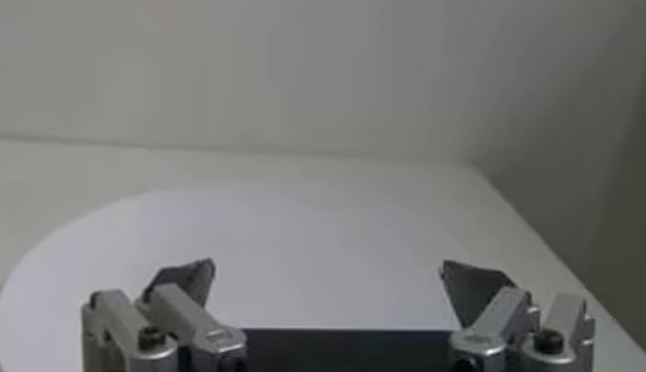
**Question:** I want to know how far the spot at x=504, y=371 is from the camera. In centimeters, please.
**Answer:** Around 15 centimeters.

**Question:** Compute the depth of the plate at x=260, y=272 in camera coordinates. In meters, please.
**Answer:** It's 0.46 meters away.

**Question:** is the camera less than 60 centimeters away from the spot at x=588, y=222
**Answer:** No.

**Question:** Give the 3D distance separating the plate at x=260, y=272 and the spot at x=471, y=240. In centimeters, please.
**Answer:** Somewhere around 20 centimeters.

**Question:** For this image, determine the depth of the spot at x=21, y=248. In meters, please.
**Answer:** It's 0.46 meters away.

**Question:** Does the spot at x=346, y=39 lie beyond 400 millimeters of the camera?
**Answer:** Yes.

